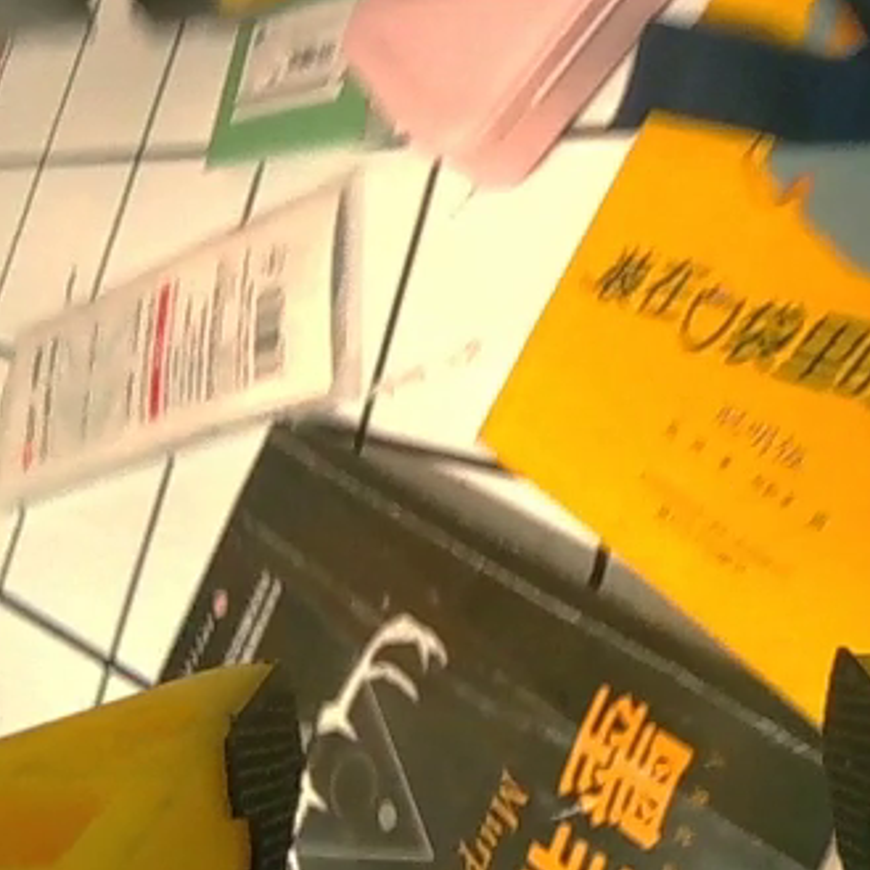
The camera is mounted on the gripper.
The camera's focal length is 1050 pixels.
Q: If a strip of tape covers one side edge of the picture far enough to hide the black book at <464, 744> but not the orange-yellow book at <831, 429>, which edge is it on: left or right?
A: Left.
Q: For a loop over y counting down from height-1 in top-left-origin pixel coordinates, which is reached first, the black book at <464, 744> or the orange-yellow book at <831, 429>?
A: The black book.
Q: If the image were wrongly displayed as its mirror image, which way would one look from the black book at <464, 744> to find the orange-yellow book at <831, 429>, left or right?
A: Left.
